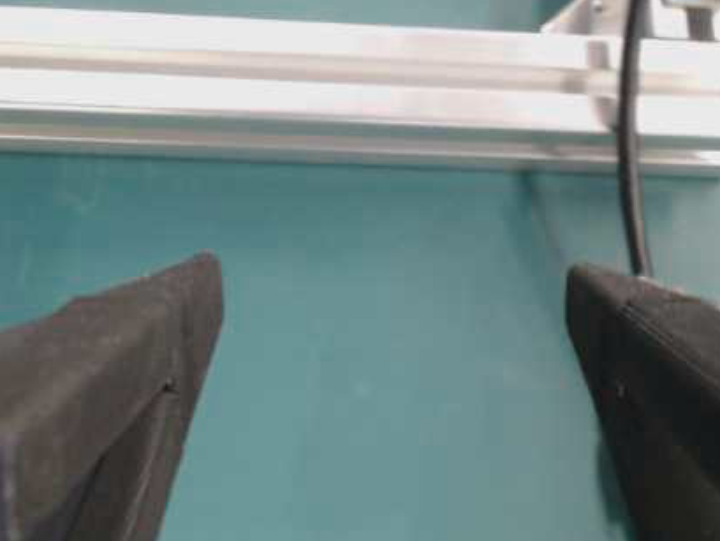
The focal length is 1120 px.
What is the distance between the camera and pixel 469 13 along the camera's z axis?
33.8 cm

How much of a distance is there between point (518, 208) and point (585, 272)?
0.547ft

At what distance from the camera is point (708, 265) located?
1.052 feet

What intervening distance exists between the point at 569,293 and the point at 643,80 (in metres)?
0.16

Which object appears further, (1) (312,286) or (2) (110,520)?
(1) (312,286)

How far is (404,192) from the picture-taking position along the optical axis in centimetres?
31.8

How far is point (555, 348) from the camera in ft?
1.01

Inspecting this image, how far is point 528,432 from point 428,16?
128 millimetres

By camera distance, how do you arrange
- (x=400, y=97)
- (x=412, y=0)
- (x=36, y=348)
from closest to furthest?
(x=36, y=348) < (x=400, y=97) < (x=412, y=0)

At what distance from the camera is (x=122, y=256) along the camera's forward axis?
30.3 centimetres

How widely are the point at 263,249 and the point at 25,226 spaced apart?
6.4 cm

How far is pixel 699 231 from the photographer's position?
324 millimetres

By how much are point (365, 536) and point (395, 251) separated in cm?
7.8

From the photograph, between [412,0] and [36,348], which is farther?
[412,0]

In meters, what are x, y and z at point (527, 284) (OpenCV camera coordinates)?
(0.047, 0.004, 0.313)

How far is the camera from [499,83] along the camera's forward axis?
303mm

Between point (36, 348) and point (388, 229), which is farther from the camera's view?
point (388, 229)

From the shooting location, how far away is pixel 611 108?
0.987ft

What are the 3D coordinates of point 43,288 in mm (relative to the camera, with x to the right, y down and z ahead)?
(-84, 5, 298)

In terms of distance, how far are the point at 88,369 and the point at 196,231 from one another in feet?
0.62

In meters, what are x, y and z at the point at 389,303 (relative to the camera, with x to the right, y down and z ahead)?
(0.008, 0.009, 0.307)

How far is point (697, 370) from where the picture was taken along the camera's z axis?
0.11 m

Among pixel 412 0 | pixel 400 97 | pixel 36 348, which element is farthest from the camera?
pixel 412 0
